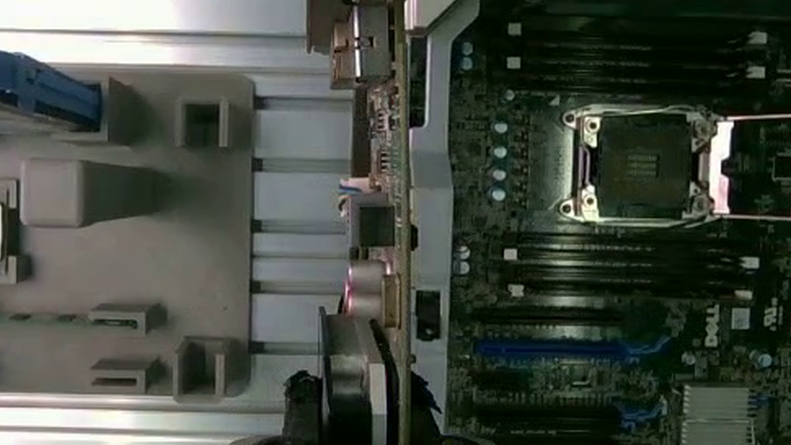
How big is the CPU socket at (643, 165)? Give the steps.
True size ≈ 8.2 cm
Endpoints: (574, 163), (708, 168)
Size in the image = sqrt((708 - 574)^2 + (168 - 163)^2) = 134 px
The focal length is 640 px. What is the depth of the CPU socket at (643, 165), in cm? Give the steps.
Depth = focal length * true size / size in the image = 640 * 8.2 / 134 = 39.2 cm
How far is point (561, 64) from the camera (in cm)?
39.3
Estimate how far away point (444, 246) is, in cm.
24.8
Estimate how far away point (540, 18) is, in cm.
38.8
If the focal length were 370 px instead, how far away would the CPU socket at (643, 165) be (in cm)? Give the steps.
Depth = focal length * true size / size in the image = 370 * 8.2 / 134 = 22.6 cm
